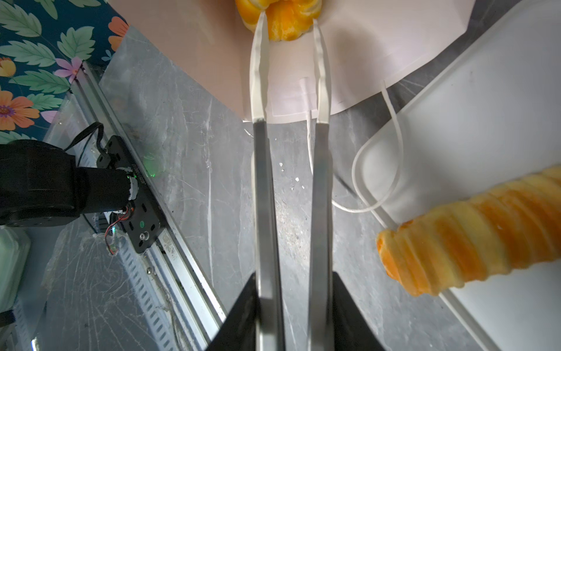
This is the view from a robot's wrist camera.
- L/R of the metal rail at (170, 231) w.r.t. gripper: left
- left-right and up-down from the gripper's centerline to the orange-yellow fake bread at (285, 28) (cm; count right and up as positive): (-0.6, 12.0)
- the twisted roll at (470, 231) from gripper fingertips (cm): 13.8
